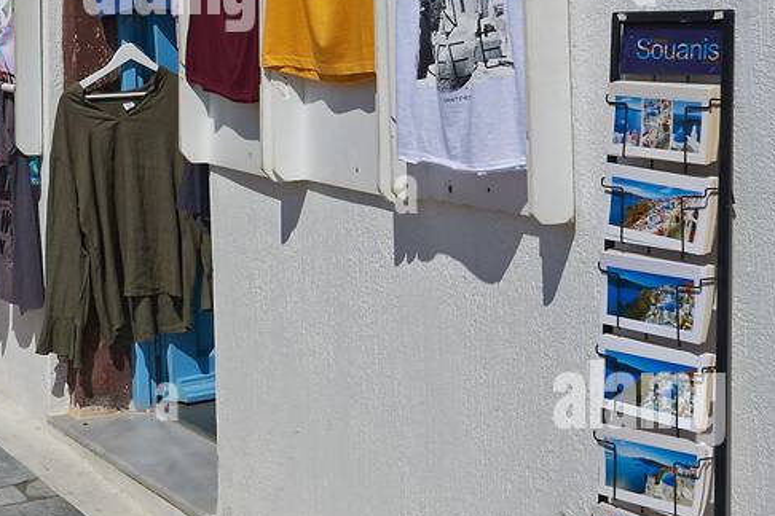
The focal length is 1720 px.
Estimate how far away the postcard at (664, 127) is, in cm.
332.2
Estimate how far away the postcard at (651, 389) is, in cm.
331.2
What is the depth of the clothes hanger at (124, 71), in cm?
684.4
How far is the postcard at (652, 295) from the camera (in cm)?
332.0
